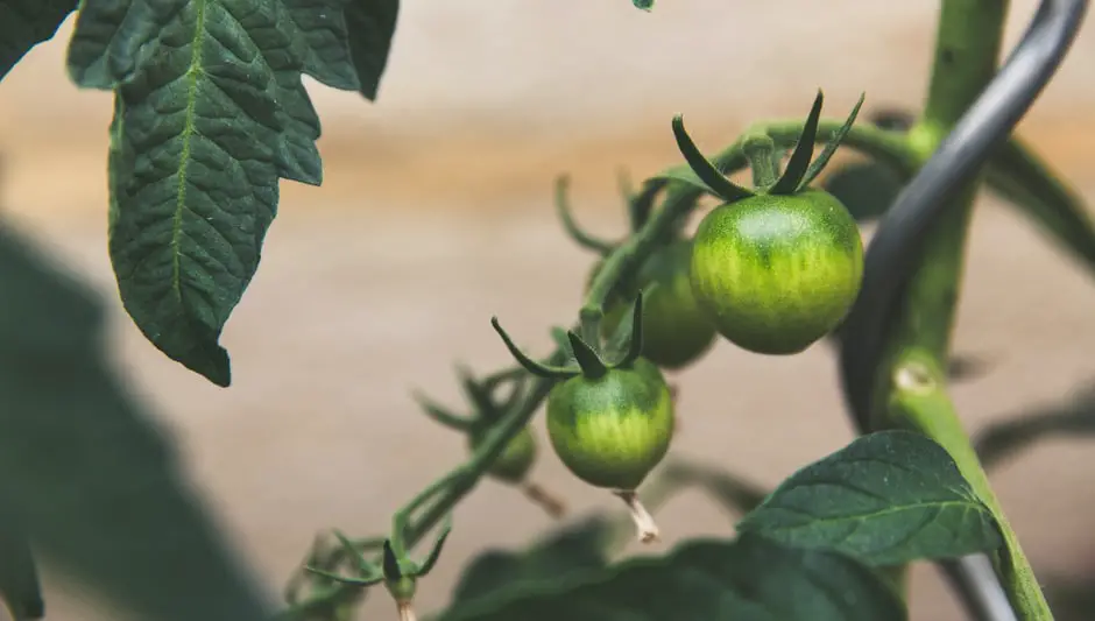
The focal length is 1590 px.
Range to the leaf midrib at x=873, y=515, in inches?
9.1
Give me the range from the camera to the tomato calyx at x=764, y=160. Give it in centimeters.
23.6
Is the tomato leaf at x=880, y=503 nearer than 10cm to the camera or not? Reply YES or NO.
NO
